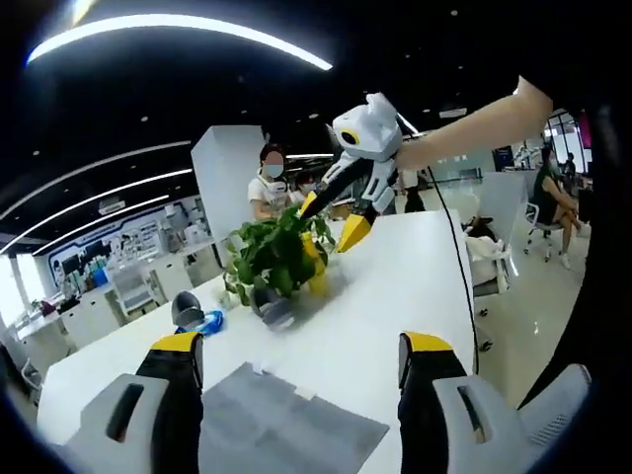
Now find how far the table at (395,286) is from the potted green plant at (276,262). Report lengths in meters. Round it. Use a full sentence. The distance of the potted green plant at (276,262) from the table at (395,286) is about 0.35 m.
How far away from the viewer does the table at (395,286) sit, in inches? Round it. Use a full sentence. Along the camera's viewing axis, the table at (395,286) is 23 in out.
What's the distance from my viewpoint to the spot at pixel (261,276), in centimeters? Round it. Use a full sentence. In this image, the depth of the spot at pixel (261,276) is roughly 58 cm.
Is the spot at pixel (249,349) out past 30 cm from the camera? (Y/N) Y.
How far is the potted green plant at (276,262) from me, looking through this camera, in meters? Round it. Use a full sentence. The depth of the potted green plant at (276,262) is 0.57 m.
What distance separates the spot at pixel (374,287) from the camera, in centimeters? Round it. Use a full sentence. From the viewpoint of this photo, the spot at pixel (374,287) is 60 cm away.
